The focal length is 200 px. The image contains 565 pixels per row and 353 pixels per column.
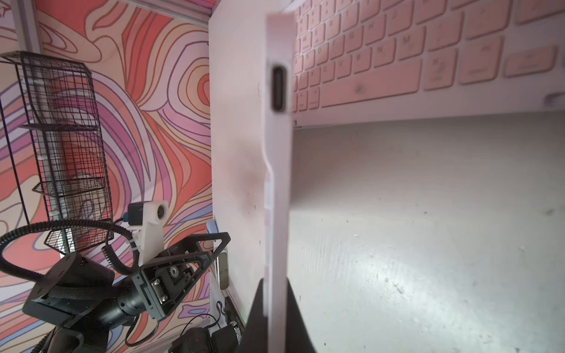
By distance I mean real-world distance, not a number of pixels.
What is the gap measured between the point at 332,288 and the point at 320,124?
0.175m

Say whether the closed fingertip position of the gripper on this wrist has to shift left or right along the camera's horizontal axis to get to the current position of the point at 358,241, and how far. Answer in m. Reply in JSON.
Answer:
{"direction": "right", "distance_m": 0.084}

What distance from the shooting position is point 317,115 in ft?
0.667

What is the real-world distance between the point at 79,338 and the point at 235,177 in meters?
0.328

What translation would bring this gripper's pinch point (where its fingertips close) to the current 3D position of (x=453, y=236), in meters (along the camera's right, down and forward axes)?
(0.123, -0.012, 0.040)

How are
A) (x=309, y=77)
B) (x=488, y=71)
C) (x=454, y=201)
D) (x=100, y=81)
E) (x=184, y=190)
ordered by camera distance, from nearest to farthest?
(x=488, y=71)
(x=454, y=201)
(x=309, y=77)
(x=100, y=81)
(x=184, y=190)

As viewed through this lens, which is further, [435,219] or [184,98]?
[184,98]

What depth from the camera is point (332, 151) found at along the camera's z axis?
219 mm

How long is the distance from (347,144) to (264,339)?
18.1cm

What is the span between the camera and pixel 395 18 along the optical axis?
5.30 inches

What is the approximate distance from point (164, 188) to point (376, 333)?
2.017 feet

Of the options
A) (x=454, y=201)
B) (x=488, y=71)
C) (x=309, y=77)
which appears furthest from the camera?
(x=309, y=77)

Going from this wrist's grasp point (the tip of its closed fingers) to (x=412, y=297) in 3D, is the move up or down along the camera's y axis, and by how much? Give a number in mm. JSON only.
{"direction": "down", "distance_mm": 40}

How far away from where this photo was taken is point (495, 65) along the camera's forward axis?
0.097m

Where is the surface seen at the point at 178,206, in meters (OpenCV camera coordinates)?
(-0.308, 0.092, 0.641)

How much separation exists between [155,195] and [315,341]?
1.820 ft

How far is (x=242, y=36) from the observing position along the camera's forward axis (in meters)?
0.389

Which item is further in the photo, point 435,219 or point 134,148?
point 134,148

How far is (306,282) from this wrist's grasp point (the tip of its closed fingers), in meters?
0.199

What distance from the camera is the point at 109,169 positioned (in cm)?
52.8

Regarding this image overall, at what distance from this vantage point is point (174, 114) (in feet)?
1.916

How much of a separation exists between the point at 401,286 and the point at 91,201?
0.663 meters

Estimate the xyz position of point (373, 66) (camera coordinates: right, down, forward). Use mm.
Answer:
(77, -78, 151)

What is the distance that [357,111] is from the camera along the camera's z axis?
6.50 inches

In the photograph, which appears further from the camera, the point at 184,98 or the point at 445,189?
the point at 184,98

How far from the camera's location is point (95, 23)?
462 mm

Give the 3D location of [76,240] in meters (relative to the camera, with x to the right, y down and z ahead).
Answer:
(-0.496, 0.152, 0.497)
